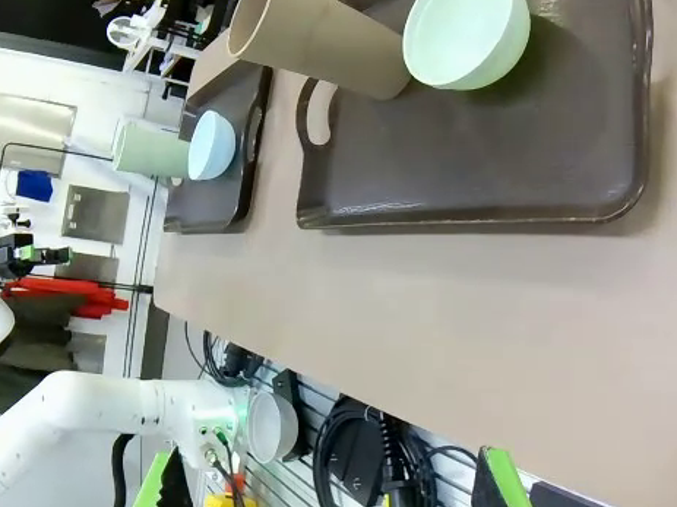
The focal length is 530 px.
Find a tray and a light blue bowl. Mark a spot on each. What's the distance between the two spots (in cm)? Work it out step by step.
Tray: at (544, 145), depth ≈ 33.7 cm
Light blue bowl: at (214, 145), depth ≈ 76.0 cm
Difference across the image ≈ 34.0 cm
Depth difference = 76.0 - 33.7 = 42.3 cm
Total distance = √(difference across the image² + depth difference²) = √(34.0² + 42.3²) = 54.3 cm
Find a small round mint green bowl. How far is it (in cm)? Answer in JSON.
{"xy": [467, 32], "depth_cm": 38.6}
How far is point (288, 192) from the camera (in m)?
0.658
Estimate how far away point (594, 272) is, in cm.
30.4
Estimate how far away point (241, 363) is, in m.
1.015
